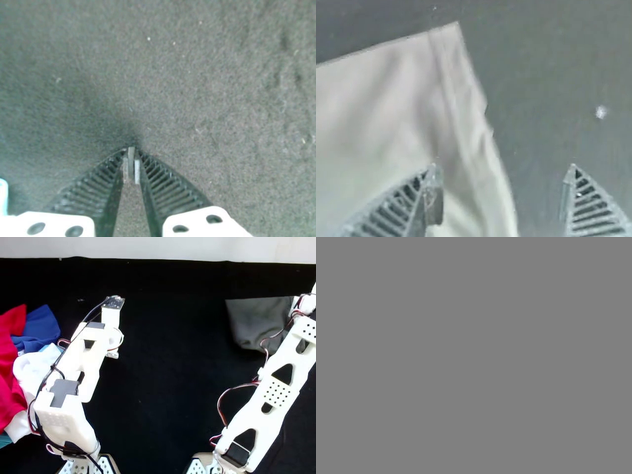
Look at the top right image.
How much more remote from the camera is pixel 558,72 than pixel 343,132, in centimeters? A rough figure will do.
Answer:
4 cm
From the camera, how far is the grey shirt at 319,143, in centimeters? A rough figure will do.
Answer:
24 cm
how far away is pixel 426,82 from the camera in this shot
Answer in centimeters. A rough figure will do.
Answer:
27 cm
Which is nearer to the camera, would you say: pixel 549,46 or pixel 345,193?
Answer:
pixel 345,193
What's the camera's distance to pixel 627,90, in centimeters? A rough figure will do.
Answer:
29 cm
